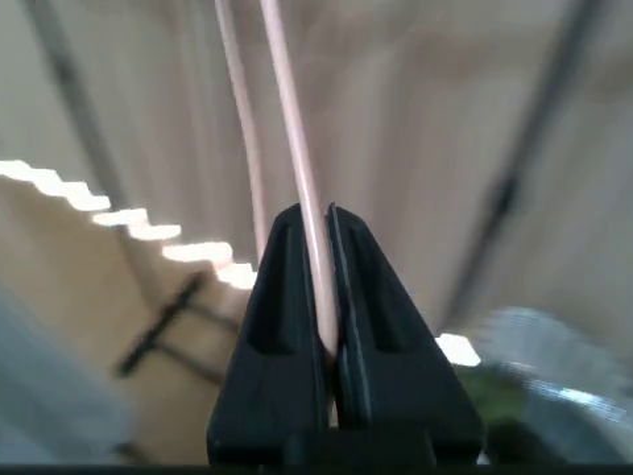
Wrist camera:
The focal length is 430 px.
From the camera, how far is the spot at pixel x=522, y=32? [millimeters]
Approx. 644 millimeters
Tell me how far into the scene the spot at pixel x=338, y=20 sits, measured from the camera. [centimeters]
Approx. 71.3 centimeters
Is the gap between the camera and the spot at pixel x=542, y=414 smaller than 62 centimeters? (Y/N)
N
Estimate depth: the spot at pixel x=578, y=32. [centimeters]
Approx. 61.7 centimeters
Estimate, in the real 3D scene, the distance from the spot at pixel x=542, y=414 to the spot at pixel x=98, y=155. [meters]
Approx. 1.292 meters
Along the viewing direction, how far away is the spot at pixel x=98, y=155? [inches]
Approx. 48.5 inches
